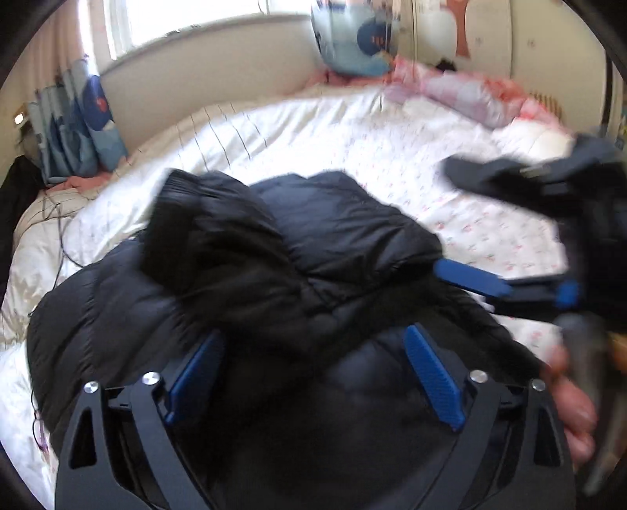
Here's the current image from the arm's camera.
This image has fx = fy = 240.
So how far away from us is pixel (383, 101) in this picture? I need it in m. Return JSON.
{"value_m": 0.655}

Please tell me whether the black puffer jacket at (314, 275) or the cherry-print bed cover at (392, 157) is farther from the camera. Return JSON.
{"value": "cherry-print bed cover"}

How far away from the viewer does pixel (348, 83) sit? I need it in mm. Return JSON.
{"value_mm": 851}

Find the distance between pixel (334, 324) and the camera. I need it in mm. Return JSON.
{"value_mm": 176}

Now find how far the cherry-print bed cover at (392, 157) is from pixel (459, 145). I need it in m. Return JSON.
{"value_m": 0.231}

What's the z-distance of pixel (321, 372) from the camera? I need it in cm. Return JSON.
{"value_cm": 16.1}

